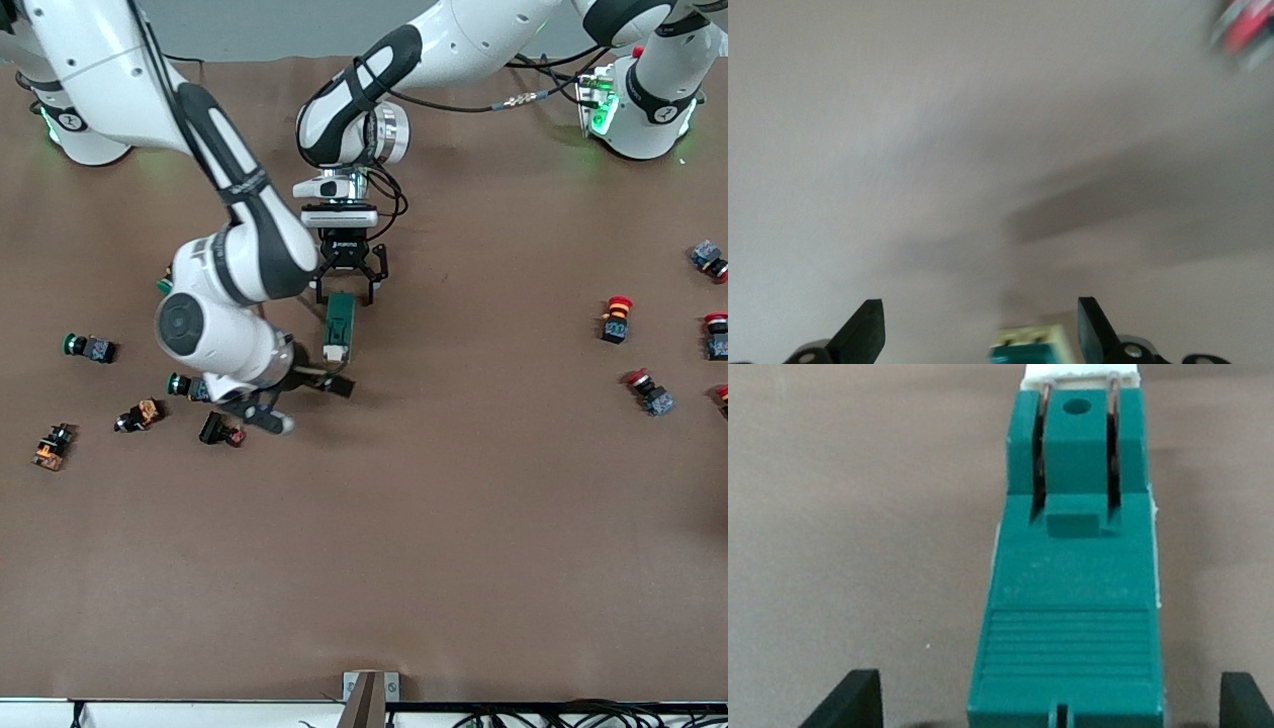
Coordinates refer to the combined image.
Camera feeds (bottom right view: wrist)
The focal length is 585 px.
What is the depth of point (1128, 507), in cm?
16.7
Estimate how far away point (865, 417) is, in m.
0.27
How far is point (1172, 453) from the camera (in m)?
0.24
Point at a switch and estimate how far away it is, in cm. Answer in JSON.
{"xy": [1074, 587], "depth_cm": 14.7}
